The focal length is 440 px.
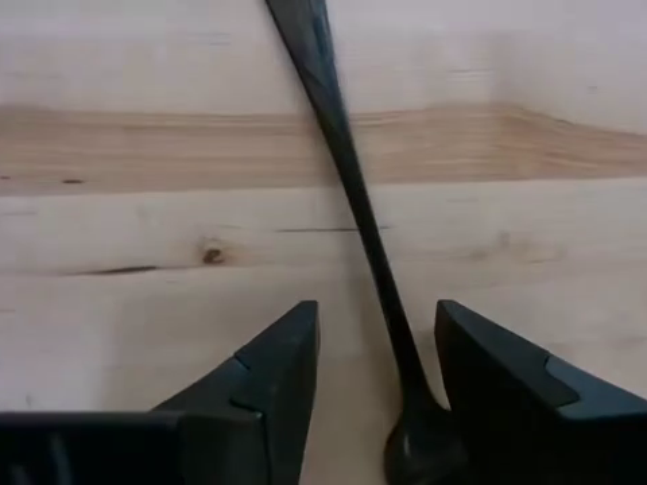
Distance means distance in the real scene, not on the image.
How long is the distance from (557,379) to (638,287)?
0.236 feet

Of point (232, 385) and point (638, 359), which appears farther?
point (638, 359)

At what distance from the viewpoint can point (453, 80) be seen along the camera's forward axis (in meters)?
0.12

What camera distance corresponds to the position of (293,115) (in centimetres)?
11.8

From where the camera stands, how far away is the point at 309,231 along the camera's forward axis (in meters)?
0.11

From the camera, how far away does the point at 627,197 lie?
11.8cm

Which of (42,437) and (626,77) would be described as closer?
(42,437)

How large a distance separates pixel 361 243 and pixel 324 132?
1.23 inches

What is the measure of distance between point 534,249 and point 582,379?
0.06 metres

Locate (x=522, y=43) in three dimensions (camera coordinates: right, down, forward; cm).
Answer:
(5.7, -5.7, 12.3)

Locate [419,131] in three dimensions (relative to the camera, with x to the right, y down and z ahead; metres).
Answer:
(0.026, -0.030, 0.118)

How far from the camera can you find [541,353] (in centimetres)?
7.3

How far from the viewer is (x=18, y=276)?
10.9 cm

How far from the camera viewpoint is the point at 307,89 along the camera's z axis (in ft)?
0.39

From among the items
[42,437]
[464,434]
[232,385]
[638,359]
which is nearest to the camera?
[42,437]

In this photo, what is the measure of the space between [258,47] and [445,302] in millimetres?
84

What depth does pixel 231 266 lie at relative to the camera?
4.40 inches
